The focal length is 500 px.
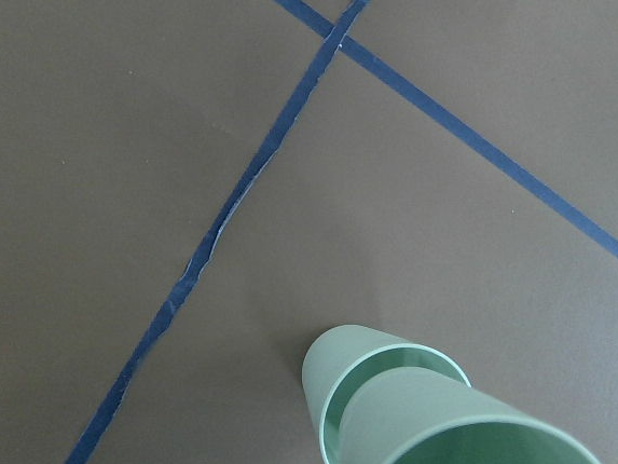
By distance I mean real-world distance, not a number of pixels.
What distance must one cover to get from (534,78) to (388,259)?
0.15 meters

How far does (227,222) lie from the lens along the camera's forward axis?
11.04 inches

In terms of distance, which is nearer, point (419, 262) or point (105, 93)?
point (105, 93)

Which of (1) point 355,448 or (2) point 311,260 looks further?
(2) point 311,260

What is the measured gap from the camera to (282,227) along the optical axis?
287 mm

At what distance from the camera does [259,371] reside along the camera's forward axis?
0.29 metres

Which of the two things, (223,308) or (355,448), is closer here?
(355,448)

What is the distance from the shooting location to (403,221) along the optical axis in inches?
11.89

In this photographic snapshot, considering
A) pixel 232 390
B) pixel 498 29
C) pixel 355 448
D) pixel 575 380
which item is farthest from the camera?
pixel 575 380

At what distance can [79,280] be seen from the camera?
0.27 m

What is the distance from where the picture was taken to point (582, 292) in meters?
0.33

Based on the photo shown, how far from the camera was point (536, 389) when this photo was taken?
32.8 centimetres

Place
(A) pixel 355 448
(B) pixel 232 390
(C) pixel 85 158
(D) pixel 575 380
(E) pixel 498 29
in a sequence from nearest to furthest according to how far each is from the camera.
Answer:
(A) pixel 355 448 → (C) pixel 85 158 → (B) pixel 232 390 → (E) pixel 498 29 → (D) pixel 575 380

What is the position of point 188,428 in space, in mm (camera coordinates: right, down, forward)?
(-69, 112, 283)

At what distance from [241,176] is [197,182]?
0.02m

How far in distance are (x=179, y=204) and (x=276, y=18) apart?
116 millimetres

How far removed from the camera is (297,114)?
0.937 feet

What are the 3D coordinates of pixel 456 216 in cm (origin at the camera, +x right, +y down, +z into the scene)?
(9.1, -1.0, 30.9)

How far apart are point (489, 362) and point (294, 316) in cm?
13.2

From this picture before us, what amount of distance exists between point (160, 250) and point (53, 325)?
68 millimetres

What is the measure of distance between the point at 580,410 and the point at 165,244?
0.965ft

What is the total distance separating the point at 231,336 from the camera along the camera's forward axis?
0.934ft

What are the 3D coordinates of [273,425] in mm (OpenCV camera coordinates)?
(-21, 114, 293)
